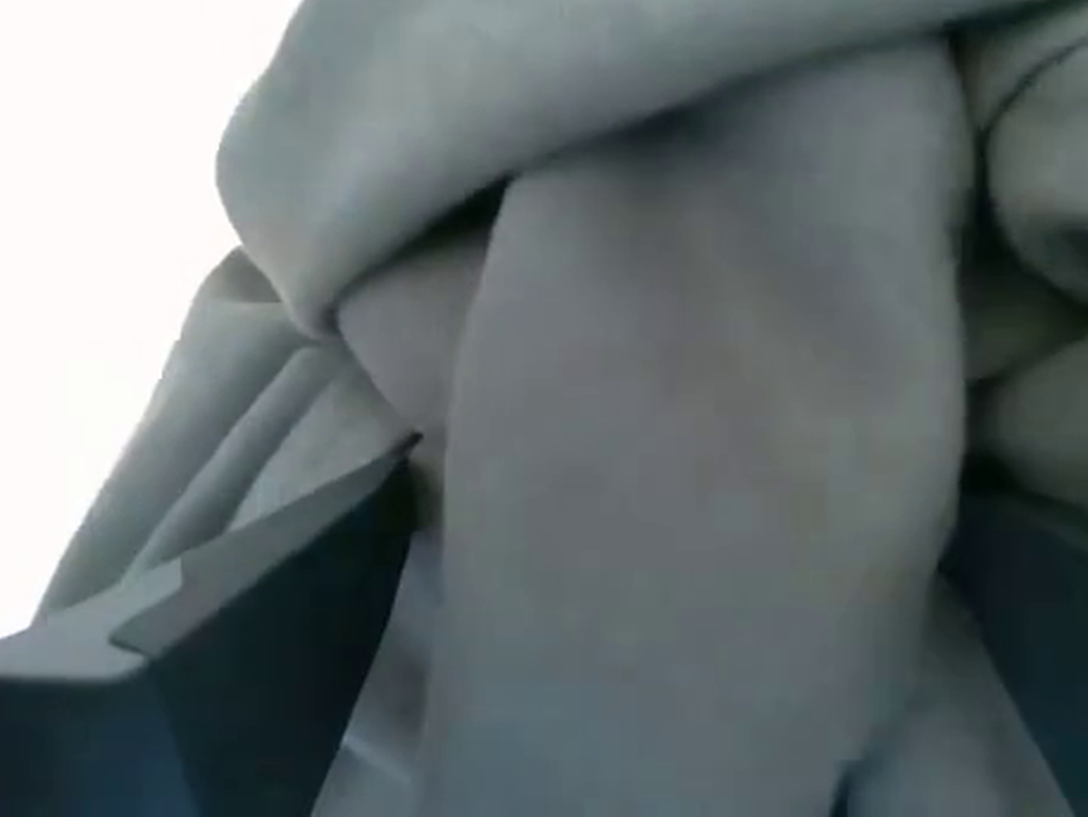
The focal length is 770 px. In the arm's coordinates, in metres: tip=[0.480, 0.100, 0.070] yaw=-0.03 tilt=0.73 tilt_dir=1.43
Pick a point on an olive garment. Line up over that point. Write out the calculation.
Olive garment: pixel (720, 458)
Going straight down, the gripper lands at: (673, 518)
Offset right in the image ≈ -0.001 m
Offset up in the image ≈ 0.000 m
Image right, in the arm's axes = (cos(yaw), sin(yaw)) = (cos(-0.03), sin(-0.03)) = (1.000, -0.030)
Image up, in the arm's axes = (-sin(yaw), cos(yaw)) = (0.030, 1.000)
Move = offset right × image right + offset up × image up = -0.001 × (1.000, -0.030) + 0.000 × (0.030, 1.000) = (-0.001, 0.000) m
Target = tip + move = (0.480, 0.100) + (-0.001, 0.000) = (0.479, 0.100) m
Distance to move = √((-0.001)² + 0.000²) = 0.001 m
Lined up before moving (within 0.02 m)? 0.001 < 0.02, so yes
